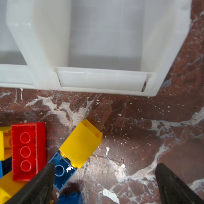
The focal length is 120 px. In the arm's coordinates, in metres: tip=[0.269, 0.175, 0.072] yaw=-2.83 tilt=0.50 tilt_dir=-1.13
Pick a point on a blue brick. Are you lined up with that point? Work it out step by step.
Blue brick: pixel (61, 169)
Spot straight below the gripper: (106, 142)
Gap right in the picture ≈ -0.055 m
Gap up in the picture ≈ -0.026 m
Picture right, in the arm's axes = (cos(yaw), sin(yaw)) = (cos(-2.83), sin(-2.83)) = (-0.952, -0.307)
Picture up, in the arm's axes = (-sin(yaw), cos(yaw)) = (0.307, -0.952)
Move = gap right · picture right + gap up · picture up = -0.055 · (-0.952, -0.307) + (-0.026) · (0.307, -0.952) = (0.044, 0.042) m
Target = tip + move = (0.269, 0.175) + (0.044, 0.042) = (0.313, 0.217) m
Length of the move = √(0.044² + 0.042²) = 0.061 m
Lined up (within 0.02 m)? 0.061 ≥ 0.02, so no
